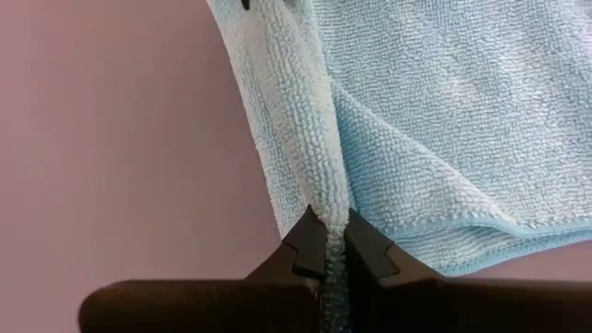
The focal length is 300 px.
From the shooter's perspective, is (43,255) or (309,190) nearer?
(309,190)

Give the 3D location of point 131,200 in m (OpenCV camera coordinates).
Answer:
(-0.080, 0.016, 0.145)

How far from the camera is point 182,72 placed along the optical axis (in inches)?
5.97

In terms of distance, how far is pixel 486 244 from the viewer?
0.426 ft

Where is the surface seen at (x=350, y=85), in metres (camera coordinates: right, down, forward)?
(0.026, -0.041, 0.147)

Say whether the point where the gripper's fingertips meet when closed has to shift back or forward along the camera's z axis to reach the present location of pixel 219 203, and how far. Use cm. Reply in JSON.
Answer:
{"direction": "forward", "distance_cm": 3.2}

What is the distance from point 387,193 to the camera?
5.04 inches

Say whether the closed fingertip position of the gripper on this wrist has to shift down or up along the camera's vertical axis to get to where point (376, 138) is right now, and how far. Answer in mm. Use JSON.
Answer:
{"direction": "up", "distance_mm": 32}

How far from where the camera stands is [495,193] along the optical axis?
13.3cm

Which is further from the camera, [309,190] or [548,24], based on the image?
[548,24]

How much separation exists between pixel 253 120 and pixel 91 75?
0.094m

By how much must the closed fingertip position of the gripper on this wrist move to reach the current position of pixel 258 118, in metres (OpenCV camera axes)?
(-0.028, -0.041, 0.026)

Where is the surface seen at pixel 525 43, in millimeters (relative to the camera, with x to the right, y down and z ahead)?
(113, -61, 146)

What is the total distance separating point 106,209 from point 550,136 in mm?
213

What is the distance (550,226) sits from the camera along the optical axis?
0.419ft

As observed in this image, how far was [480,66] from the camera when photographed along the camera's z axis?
146 mm

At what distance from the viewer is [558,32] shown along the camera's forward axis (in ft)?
0.468

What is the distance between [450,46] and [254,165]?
0.114m

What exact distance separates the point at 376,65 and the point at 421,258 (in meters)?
0.094

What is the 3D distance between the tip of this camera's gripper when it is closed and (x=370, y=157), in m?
0.039

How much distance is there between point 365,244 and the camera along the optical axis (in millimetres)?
73

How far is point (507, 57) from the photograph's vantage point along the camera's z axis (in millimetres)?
146

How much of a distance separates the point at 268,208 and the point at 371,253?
76 millimetres

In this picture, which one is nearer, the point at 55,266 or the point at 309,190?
the point at 309,190
